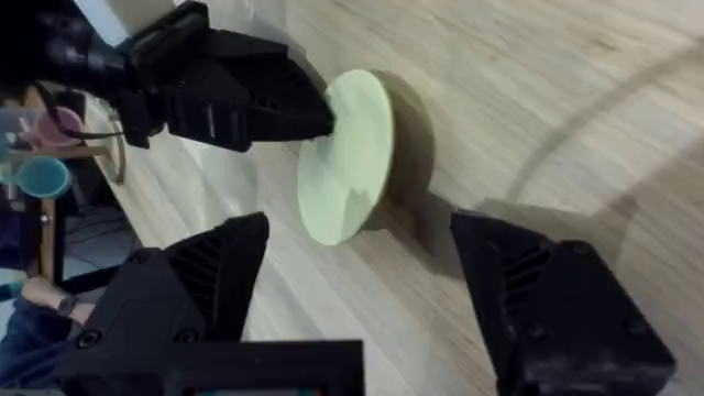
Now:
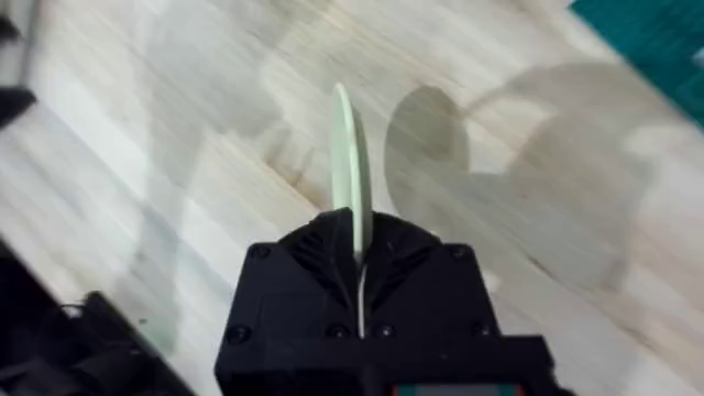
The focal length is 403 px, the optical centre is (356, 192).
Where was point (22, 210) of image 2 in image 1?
[150, 217]
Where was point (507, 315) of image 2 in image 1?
out of view
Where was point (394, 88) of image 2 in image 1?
[551, 56]
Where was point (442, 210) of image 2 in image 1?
[647, 278]
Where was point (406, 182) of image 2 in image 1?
[571, 220]
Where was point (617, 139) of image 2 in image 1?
out of view
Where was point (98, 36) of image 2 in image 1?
hidden
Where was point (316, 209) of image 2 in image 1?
[421, 249]
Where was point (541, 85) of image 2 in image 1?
out of view
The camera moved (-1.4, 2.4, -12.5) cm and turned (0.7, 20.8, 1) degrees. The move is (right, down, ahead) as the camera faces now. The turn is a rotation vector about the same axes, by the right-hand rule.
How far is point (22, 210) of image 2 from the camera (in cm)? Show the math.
Same point in image 1: (150, 217)
Lens distortion: small
With the camera's turn undone = (150, 217) rotated by (-0.7, -20.8, -1) degrees = (-89, 237)
Parallax in x = -89 - 22 = -111 px
Pixels from centre = -89 - 356 = -445 px
Depth = (focal length * move right - pixels from centre * move ahead) / parallax = (403 * (-1.4) - (-445) * (-12.5)) / (-111) = (-564.2 - 5562.5) / (-111) = -6126.7 / (-111) = 55.2 cm
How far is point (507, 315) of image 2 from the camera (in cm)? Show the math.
Same point in image 1: out of view, so can't triangulate
Depth: about 33.1 cm
